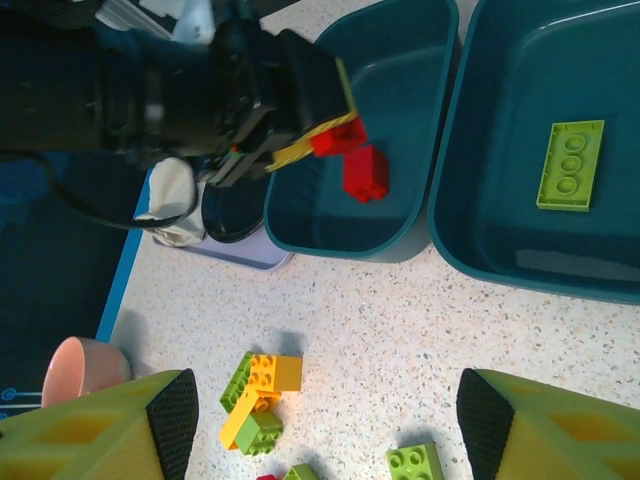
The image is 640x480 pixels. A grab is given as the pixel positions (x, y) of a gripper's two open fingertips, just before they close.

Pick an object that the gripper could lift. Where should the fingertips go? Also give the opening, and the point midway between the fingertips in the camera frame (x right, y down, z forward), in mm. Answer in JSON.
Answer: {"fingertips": [[246, 377], [287, 414]], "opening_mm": 66, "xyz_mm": [-54, 148, 383]}

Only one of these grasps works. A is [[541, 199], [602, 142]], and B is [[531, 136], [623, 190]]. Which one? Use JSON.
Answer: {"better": "B", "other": "too_narrow"}

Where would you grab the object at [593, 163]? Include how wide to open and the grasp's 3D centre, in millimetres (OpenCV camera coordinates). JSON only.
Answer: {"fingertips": [[530, 169], [618, 170]], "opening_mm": 55, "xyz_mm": [179, -53, 277]}

